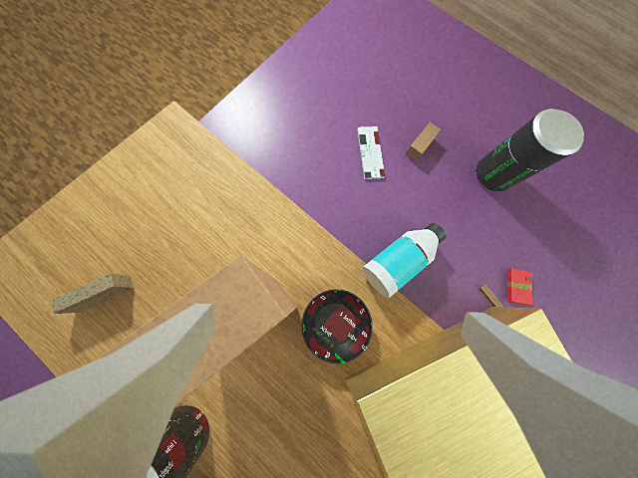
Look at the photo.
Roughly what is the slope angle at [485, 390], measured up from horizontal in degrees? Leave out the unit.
0

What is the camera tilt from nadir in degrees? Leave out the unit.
14

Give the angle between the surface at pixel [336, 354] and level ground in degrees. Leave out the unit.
49

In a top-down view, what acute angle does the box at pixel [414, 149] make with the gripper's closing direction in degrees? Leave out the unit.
53

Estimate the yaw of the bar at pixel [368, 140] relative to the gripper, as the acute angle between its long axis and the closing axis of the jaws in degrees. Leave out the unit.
83

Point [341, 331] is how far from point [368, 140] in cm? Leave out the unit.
30.9

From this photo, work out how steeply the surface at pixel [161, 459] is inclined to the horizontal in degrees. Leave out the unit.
90

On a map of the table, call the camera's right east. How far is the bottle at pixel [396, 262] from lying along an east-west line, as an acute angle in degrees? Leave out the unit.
38

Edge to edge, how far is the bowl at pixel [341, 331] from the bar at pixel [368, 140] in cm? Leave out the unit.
18.7

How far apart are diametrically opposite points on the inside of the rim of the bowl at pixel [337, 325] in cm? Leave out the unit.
9.1

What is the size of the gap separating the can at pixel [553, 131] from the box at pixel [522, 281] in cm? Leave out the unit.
12.8

